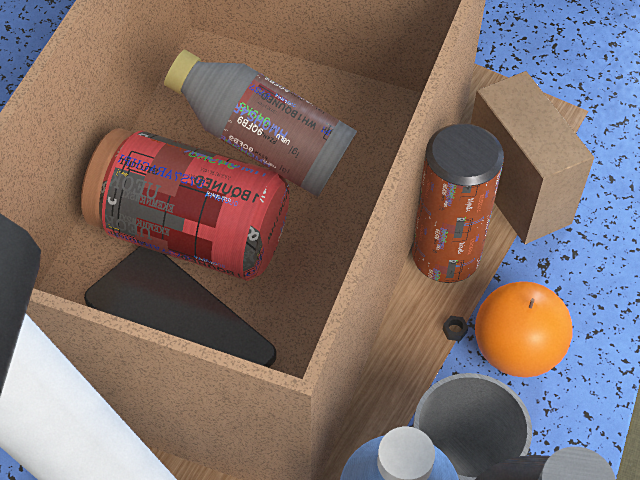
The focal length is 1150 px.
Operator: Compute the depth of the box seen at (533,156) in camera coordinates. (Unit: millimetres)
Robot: 835
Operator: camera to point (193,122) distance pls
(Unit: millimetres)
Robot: 959
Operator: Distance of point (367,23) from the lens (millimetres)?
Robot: 933
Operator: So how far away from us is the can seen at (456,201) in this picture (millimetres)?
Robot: 785
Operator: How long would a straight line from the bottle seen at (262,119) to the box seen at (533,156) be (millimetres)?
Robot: 199
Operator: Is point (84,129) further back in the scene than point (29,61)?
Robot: No.
